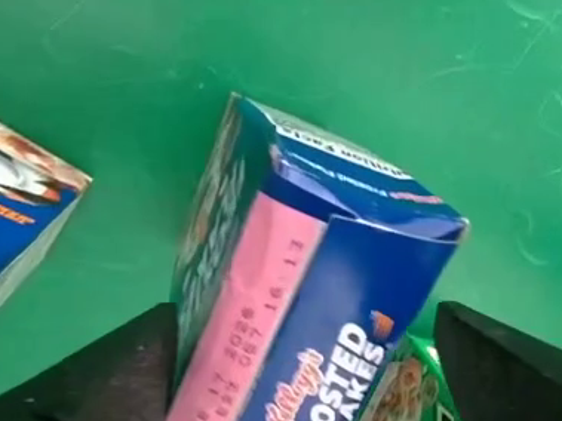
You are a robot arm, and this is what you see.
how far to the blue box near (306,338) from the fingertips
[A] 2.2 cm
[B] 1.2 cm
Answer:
[A]
